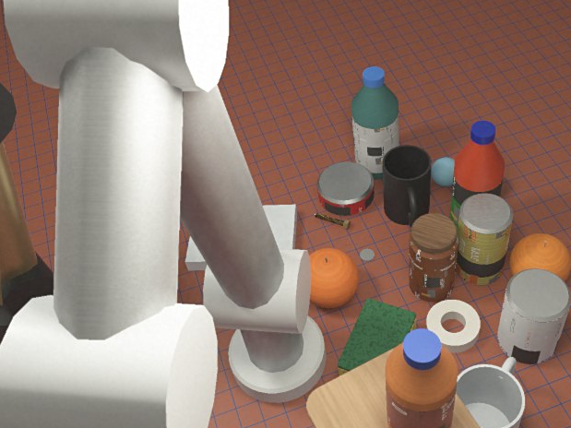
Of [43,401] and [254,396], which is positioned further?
[254,396]

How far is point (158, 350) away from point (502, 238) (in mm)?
600

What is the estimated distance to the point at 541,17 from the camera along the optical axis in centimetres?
131.4

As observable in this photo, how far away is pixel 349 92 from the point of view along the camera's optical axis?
124.8cm

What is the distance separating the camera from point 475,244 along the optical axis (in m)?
0.900

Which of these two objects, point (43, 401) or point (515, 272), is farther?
point (515, 272)

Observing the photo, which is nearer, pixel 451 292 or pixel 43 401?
pixel 43 401

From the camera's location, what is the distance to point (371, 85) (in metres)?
0.993

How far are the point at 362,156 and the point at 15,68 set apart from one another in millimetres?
731

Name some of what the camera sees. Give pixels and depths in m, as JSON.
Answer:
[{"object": "bolt", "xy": [335, 220], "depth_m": 1.061}, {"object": "bottle", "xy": [374, 121], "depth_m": 1.018}, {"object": "jar", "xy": [433, 256], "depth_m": 0.881}, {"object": "can", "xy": [482, 238], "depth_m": 0.885}]

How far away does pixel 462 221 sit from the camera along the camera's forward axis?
35.17 inches

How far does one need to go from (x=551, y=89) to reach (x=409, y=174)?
330 mm

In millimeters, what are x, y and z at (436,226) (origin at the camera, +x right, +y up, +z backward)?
(188, -15, -887)

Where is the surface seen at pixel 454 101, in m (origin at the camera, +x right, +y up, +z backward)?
(0.284, 0.190, -1.202)

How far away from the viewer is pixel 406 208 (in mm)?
1021

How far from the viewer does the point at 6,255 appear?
87.5cm

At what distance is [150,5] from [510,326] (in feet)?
2.037

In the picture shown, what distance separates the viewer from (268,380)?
0.882 metres
